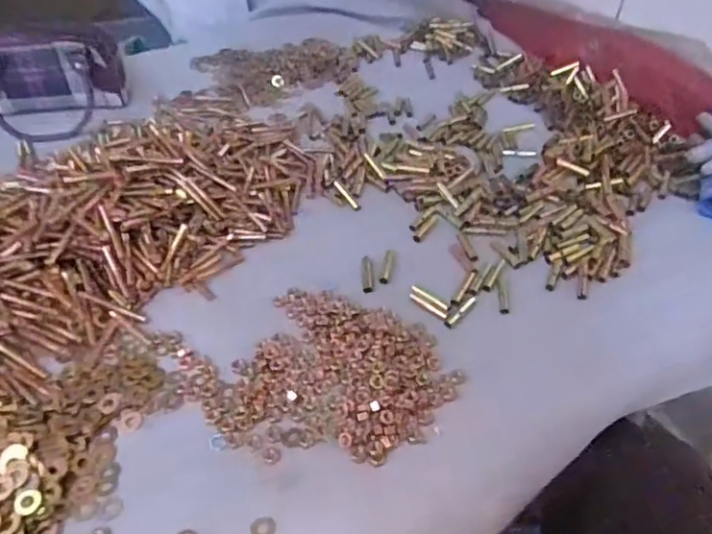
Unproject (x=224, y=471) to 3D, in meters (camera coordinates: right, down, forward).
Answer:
(-0.100, 0.156, 0.457)

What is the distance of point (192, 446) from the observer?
47.3cm

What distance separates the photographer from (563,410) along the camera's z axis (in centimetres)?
53.1

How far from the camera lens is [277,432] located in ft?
1.562

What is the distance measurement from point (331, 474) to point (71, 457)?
198mm

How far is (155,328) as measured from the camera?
1.858 feet

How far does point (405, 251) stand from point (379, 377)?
0.165 m

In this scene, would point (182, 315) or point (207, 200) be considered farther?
point (207, 200)

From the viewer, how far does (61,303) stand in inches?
22.31

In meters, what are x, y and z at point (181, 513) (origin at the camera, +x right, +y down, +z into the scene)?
(-0.127, 0.180, 0.438)

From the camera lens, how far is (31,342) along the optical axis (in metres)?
0.543

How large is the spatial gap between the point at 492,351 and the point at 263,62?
66.8 cm

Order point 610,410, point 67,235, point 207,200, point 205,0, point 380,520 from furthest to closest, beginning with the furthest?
point 205,0 > point 207,200 > point 67,235 > point 610,410 > point 380,520

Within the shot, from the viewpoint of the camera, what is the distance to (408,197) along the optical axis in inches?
27.37

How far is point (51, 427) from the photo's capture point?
476 millimetres

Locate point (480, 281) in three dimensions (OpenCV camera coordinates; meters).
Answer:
(0.126, 0.015, 0.590)

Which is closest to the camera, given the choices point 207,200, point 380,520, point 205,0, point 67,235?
point 380,520

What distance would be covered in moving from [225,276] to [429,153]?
30.5 cm

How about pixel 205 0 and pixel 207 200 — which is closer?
pixel 207 200

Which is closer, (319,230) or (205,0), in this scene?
(319,230)

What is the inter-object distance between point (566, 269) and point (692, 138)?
34.1 centimetres

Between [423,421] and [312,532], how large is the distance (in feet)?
0.393

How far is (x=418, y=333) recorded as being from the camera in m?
0.539
